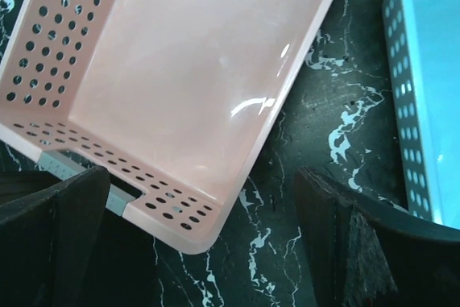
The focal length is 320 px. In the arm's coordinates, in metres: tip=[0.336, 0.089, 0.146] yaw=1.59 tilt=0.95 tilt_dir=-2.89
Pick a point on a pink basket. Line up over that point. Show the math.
Pink basket: at (176, 69)
Spot straight below the gripper: (251, 161)
Error right in the image ≈ -0.068 m
Error up in the image ≈ 0.083 m
Image right, in the arm's axes = (cos(yaw), sin(yaw)) = (cos(1.59), sin(1.59)) = (-0.019, 1.000)
Image up, in the arm's axes = (-sin(yaw), cos(yaw)) = (-1.000, -0.019)
Move = error right · image right + error up · image up = -0.068 · (-0.019, 1.000) + 0.083 · (-1.000, -0.019) = (-0.082, -0.070) m
Target = tip + move = (0.336, 0.089) + (-0.082, -0.070) = (0.254, 0.019) m
Distance to move = √((-0.082)² + (-0.070)²) = 0.108 m
Lined up before the move (within 0.02 m)? 0.108 ≥ 0.02, so no
